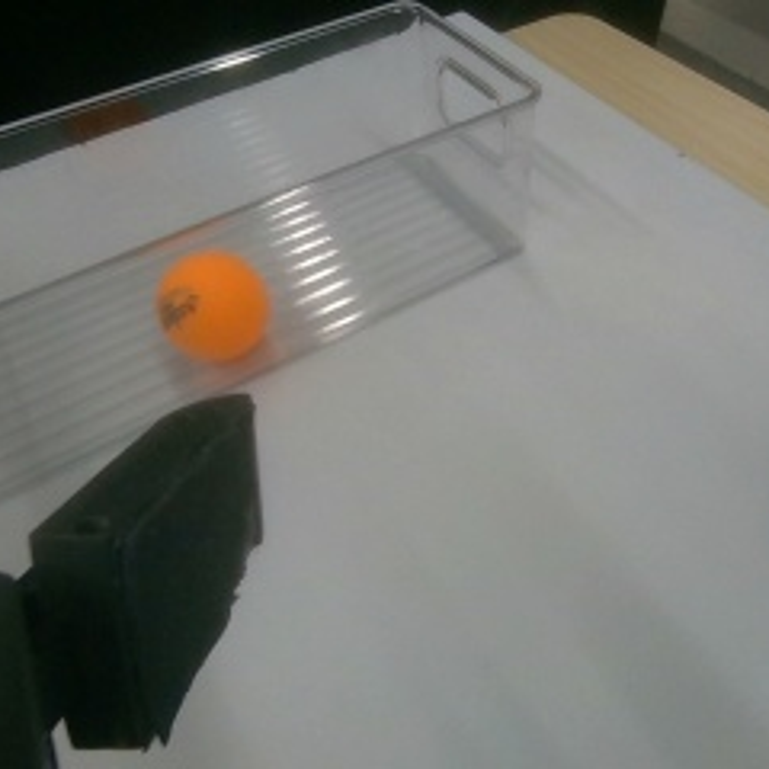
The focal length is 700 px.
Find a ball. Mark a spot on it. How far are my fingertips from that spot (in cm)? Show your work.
Where the fingertips would meet: at (511, 438), depth ≈ 11.2 cm
Ball: at (213, 302), depth ≈ 23.7 cm
Ahead = object depth − fingertip depth = 23.7 − 11.2 = 12.5 cm
Right of the fingertips ≈ -9.2 cm
Down from the fingertips ≈ -3.7 cm
Straight-line distance = √(ahead² + right² + down²) = √(12.5² + (-9.2)² + (-3.7)²) = 16.0 cm
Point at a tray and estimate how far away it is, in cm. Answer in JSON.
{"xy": [453, 158], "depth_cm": 24.7}
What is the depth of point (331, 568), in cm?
21.9
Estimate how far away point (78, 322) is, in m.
0.216
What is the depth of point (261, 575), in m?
0.218
